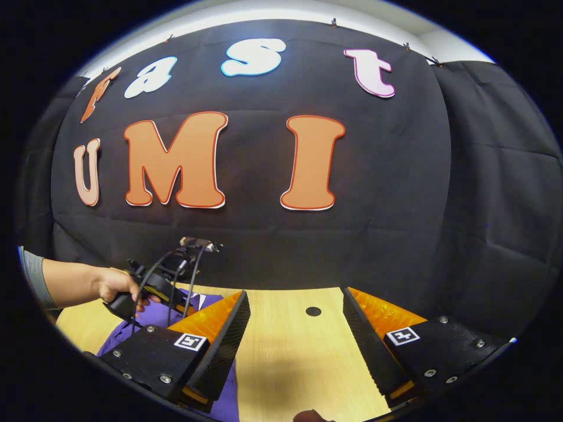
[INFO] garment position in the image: (159, 316)
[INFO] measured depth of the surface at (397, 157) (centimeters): 52
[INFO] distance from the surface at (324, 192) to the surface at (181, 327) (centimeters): 52
